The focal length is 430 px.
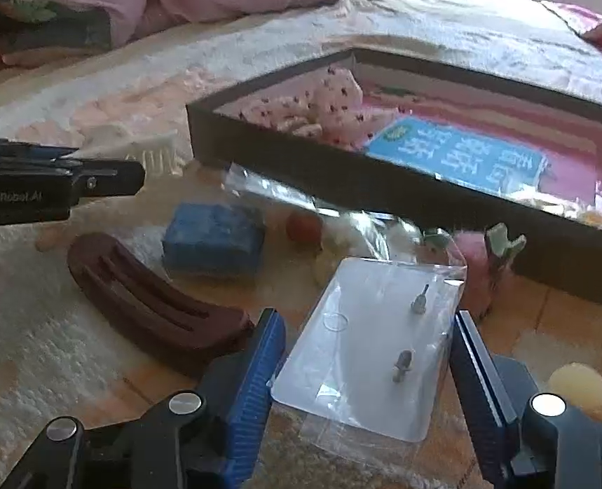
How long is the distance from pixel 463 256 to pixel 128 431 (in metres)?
0.125

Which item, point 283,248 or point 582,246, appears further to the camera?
point 283,248

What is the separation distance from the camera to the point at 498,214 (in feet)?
0.575

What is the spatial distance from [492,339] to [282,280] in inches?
3.63

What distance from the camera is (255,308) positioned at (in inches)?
7.00

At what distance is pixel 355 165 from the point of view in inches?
8.25

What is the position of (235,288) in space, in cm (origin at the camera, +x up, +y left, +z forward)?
(-1.9, 2.9, 18.7)

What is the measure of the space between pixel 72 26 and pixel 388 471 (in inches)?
30.74

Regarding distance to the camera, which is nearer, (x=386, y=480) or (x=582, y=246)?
(x=386, y=480)

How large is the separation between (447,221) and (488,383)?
126mm

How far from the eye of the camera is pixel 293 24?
627 mm

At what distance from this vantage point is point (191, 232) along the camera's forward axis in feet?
0.594

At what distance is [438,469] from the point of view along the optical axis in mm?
114

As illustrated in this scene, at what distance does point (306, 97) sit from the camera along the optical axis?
305 millimetres

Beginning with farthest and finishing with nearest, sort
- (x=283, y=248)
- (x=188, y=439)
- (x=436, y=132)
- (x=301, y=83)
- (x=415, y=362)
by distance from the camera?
(x=301, y=83) > (x=436, y=132) > (x=283, y=248) > (x=415, y=362) > (x=188, y=439)

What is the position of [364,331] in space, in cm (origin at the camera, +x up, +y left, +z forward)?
(-2.3, -1.6, 11.2)

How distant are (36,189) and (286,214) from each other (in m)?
0.103

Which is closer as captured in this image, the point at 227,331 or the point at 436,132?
the point at 227,331

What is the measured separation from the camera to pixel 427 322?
0.364ft

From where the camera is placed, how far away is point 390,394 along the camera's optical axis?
0.097 metres

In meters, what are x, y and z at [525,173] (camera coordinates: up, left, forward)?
(0.047, -0.150, 0.259)

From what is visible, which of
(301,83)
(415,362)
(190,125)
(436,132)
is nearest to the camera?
(415,362)

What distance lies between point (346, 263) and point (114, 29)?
0.697m
